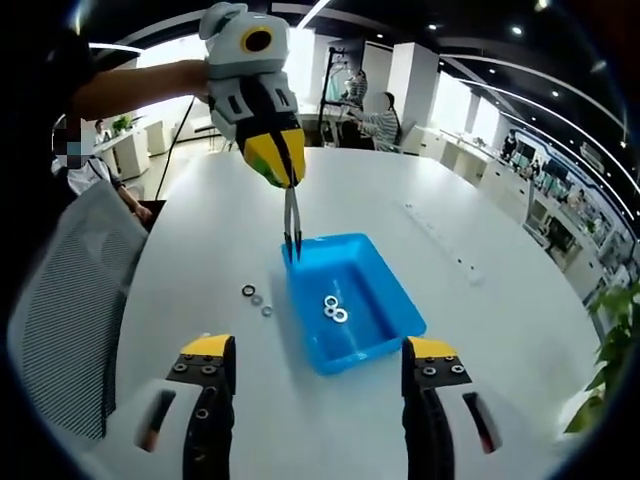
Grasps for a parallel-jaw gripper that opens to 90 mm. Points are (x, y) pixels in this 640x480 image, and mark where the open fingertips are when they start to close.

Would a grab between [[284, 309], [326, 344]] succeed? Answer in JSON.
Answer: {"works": false, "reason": "finger_hits_object"}

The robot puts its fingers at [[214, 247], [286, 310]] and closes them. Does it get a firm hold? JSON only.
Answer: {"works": false, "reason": "misses"}

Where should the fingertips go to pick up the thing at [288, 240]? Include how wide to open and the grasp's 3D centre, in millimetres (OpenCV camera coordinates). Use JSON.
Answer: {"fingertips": [[292, 339], [317, 318]], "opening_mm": 38, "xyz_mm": [-18, 93, 220]}

